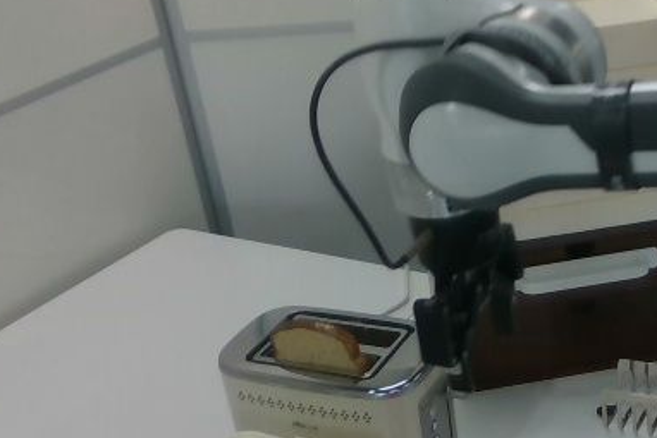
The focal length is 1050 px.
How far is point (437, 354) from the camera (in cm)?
86.8
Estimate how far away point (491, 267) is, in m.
0.89
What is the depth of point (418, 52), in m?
0.73
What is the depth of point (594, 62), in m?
0.73
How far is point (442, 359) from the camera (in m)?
0.86
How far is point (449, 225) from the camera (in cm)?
82.4
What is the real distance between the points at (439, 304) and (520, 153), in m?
0.22
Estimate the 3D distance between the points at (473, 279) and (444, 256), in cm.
4.6
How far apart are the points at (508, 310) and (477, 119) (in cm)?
33.2
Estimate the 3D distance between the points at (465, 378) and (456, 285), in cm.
8.8
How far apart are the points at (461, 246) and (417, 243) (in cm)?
4.1
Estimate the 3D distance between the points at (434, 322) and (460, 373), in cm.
6.9
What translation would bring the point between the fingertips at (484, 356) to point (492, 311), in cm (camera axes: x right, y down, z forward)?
0.8, -4.1, 2.0
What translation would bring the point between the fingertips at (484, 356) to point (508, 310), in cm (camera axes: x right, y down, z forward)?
2.2, -4.2, 1.0
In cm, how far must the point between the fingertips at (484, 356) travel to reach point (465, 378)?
5.1
